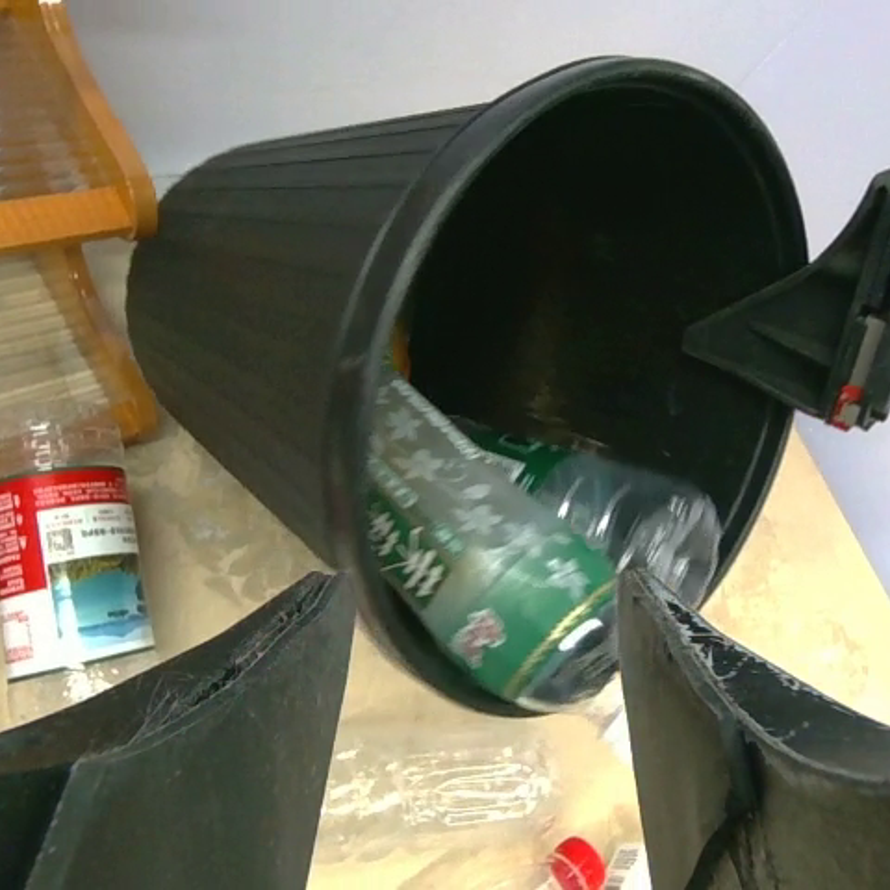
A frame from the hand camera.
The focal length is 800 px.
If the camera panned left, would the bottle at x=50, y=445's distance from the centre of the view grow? No.
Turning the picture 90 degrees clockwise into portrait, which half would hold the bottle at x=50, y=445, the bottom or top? Top.
